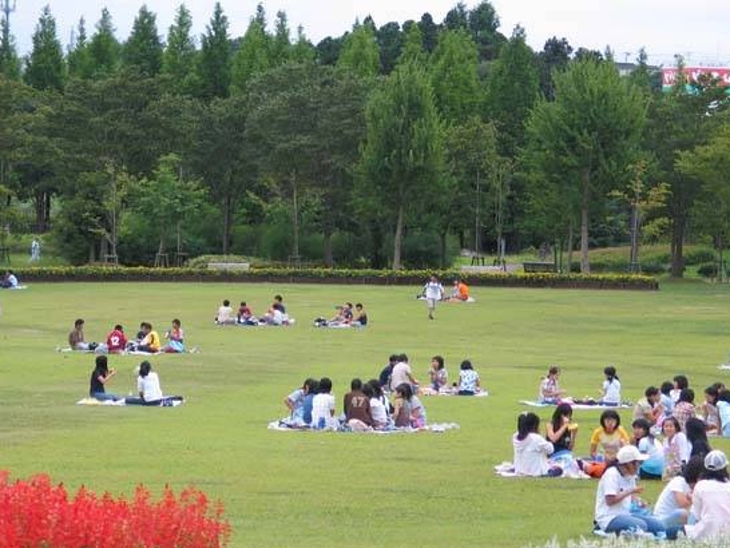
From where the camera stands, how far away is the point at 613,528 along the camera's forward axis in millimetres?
14780

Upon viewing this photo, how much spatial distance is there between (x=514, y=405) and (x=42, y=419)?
29.7 feet

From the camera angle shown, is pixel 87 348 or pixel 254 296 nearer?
pixel 87 348

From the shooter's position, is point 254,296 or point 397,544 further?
point 254,296

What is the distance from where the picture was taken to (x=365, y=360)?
3796 cm

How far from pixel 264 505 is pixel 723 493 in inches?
211

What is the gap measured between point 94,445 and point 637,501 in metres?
9.17

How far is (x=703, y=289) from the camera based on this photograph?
234 feet

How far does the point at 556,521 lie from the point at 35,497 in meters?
8.02

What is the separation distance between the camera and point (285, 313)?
165ft

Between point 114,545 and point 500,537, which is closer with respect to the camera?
point 114,545

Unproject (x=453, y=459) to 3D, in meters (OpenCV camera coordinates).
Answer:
(1.26, 2.62, 20.80)

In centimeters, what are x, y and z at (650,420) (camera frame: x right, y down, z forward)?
(438, 225, 2259)

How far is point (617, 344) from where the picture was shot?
45.7 meters

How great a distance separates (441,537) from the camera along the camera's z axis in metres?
14.7

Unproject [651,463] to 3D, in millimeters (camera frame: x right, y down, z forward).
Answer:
(3712, 2449, 19056)

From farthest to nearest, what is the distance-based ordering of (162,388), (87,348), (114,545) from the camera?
(87,348) → (162,388) → (114,545)

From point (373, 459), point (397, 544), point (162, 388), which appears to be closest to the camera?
point (397, 544)

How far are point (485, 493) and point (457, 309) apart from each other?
129 feet

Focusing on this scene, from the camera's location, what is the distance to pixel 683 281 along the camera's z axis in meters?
79.0

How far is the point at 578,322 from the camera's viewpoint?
5293cm

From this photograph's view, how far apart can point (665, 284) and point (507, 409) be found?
166ft

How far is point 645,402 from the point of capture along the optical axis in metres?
23.8
